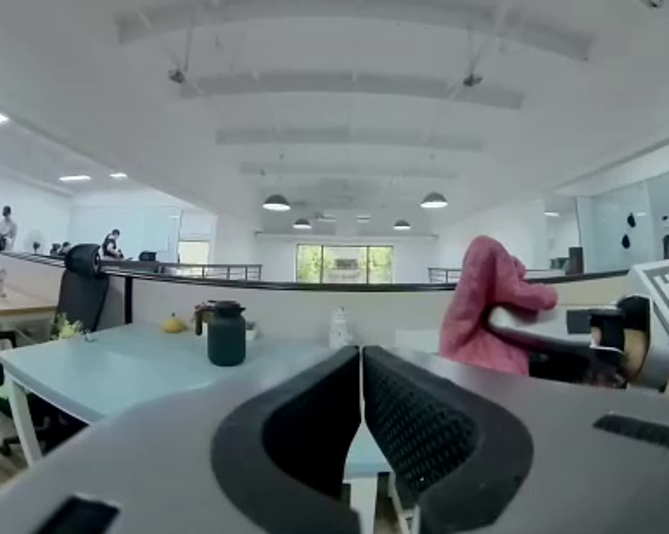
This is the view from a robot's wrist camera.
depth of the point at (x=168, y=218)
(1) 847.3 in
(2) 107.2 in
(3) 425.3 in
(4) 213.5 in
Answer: 4
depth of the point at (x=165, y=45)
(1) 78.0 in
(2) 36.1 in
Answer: 1
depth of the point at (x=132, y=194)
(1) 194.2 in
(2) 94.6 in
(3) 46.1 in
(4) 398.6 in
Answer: 1
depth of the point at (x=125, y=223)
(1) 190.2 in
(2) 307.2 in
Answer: 1
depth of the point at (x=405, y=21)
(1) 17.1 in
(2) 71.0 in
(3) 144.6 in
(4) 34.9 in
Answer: 2
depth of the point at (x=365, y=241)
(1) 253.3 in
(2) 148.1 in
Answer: 1
